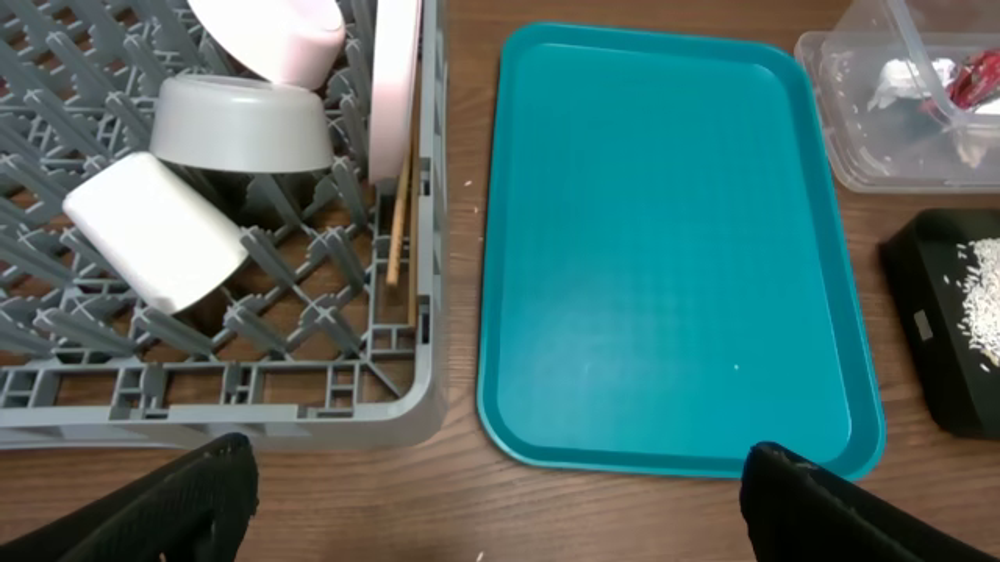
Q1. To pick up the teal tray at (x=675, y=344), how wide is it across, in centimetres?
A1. 30.3 cm

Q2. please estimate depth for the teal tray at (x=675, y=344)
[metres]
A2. 0.398 m

